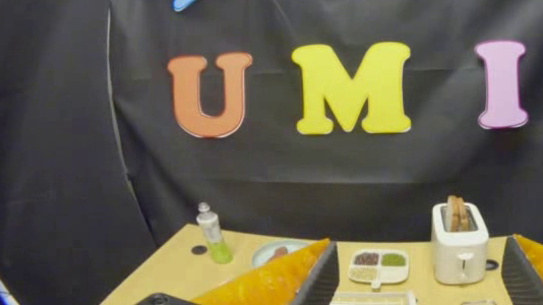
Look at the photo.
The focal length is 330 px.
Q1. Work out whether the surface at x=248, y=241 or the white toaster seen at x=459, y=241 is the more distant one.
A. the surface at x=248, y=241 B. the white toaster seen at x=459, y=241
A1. A.

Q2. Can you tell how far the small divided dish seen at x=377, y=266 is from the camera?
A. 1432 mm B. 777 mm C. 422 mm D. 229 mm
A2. B.

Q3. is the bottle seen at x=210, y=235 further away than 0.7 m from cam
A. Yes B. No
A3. A.

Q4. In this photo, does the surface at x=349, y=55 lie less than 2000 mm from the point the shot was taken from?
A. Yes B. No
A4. A.

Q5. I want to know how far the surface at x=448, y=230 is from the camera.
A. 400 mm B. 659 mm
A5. B.

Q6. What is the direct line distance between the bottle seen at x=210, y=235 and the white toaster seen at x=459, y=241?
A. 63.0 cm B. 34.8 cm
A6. A.

